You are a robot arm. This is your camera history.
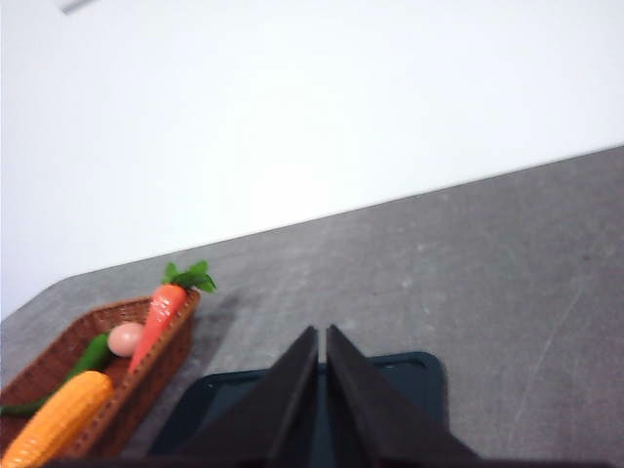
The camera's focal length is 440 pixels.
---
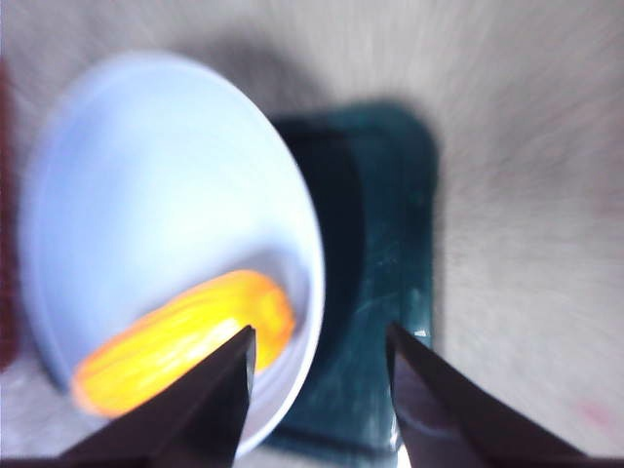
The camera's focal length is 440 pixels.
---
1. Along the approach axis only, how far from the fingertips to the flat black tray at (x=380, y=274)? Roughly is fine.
About 7 centimetres.
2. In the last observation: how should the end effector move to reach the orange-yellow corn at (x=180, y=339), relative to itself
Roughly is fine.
Left: 6 centimetres, down: 4 centimetres, forward: 5 centimetres.
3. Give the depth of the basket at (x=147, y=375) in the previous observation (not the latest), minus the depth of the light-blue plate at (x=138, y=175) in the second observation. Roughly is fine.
20 centimetres.
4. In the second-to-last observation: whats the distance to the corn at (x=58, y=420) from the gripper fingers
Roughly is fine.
About 42 centimetres.
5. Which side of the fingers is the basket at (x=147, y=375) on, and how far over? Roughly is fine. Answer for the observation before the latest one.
Left: 18 centimetres.
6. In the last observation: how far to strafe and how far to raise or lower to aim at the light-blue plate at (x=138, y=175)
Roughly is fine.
Left: 10 centimetres, up: 1 centimetre.
